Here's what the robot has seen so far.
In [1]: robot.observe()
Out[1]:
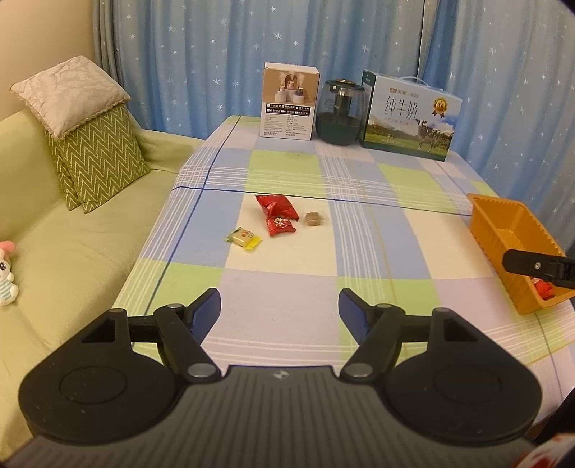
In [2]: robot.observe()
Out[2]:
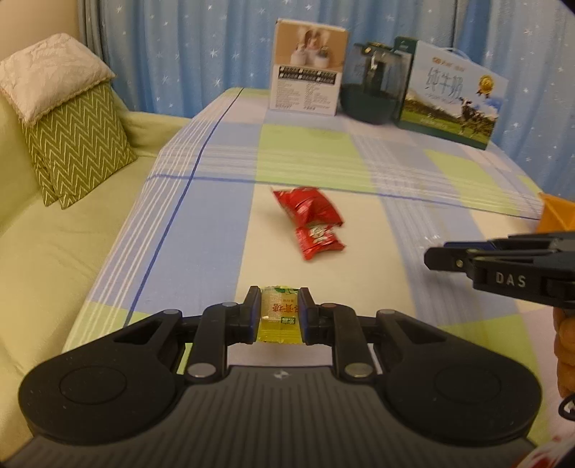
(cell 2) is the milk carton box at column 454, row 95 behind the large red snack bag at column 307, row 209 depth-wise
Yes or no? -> yes
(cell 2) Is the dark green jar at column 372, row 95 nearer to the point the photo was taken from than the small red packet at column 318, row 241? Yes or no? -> no
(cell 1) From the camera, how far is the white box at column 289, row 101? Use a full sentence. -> The photo places the white box at column 289, row 101 at a depth of 60.8 centimetres.
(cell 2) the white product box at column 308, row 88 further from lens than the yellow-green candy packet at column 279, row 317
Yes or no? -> yes
